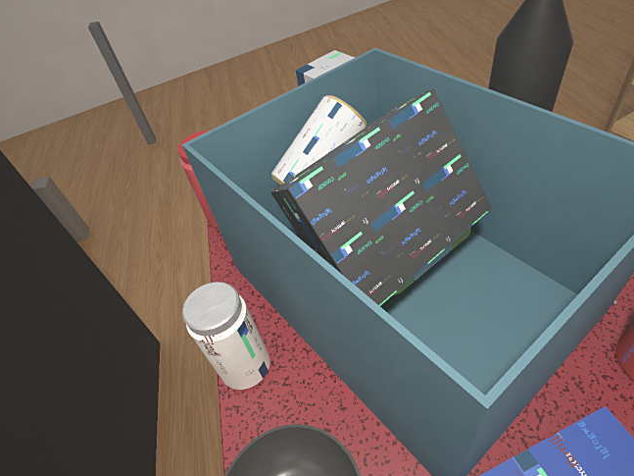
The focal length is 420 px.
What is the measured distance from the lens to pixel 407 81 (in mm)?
562

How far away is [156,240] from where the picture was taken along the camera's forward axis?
1634mm

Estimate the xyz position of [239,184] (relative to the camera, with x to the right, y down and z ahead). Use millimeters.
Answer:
(-99, -70, 550)

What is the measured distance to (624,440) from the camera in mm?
377

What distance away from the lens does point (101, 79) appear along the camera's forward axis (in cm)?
239.9

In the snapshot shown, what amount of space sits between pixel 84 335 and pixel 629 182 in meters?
0.981

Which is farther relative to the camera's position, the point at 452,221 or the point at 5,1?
the point at 5,1

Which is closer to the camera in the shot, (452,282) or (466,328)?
(466,328)

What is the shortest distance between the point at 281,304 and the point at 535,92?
0.411 m

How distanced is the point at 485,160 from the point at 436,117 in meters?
0.105

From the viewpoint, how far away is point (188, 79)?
2565mm

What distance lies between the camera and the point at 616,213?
42.3cm

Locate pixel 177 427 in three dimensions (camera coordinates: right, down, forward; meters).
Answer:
(-0.368, 0.502, 1.126)

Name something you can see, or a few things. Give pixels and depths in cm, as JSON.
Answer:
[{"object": "jar", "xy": [226, 335], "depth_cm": 41.7}, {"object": "box", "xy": [387, 197], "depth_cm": 44.8}]

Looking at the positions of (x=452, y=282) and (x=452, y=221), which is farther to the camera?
(x=452, y=282)

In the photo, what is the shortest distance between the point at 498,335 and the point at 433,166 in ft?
0.720

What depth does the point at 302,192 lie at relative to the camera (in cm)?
41.1

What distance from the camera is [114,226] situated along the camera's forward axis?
1727mm
